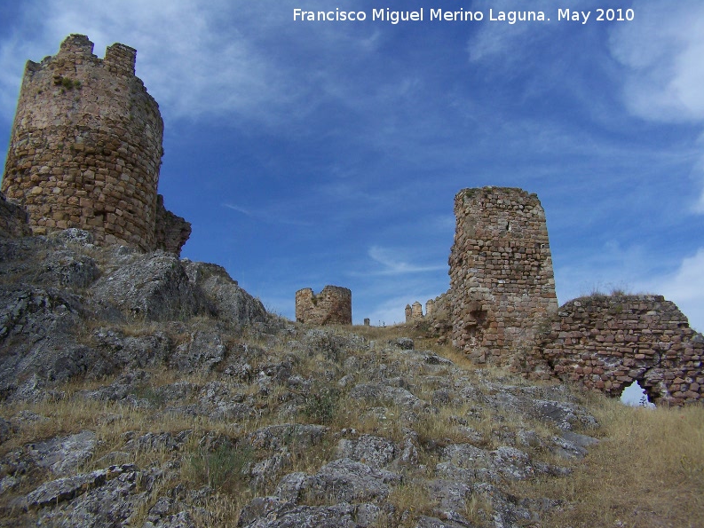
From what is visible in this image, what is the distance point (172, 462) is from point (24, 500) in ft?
3.65

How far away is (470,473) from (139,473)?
3044 mm

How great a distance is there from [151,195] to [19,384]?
7.45m

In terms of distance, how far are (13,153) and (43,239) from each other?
3723mm

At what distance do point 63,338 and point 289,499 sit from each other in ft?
14.1

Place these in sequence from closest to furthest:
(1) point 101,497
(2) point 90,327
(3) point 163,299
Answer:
1. (1) point 101,497
2. (2) point 90,327
3. (3) point 163,299

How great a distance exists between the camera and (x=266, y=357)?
7.78 meters

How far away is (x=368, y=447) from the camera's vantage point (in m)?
5.26

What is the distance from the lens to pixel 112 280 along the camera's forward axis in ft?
29.6

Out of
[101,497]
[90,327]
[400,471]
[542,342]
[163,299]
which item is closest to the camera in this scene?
[101,497]

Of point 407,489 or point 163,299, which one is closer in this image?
point 407,489

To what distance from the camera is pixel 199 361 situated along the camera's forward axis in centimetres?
728

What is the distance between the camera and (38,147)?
11.5 m

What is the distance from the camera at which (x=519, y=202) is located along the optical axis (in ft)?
47.2

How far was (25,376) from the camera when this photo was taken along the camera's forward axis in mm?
6058

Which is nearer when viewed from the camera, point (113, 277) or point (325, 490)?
point (325, 490)

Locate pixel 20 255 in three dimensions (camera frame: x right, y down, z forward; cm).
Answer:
(-585, -16, 891)

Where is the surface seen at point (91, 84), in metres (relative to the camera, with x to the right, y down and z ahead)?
(-6.17, -4.25, 11.98)

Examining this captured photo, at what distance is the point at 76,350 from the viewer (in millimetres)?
6589

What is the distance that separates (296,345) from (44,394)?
407 cm

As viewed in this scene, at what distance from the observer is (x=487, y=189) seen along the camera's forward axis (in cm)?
1431

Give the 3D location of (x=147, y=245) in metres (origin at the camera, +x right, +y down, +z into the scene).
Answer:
(-4.97, -0.45, 12.29)
